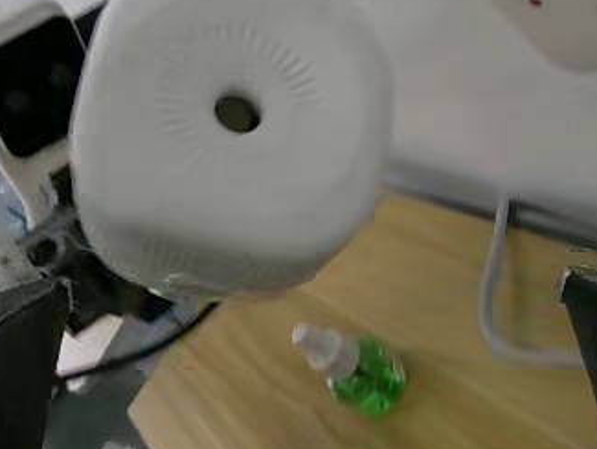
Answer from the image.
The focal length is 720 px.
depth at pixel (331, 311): 53 cm
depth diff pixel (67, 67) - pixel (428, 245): -25 cm
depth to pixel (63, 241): 24 cm
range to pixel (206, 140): 12 cm
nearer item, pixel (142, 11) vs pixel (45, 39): Pixel (142, 11)
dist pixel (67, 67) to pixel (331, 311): 33 cm
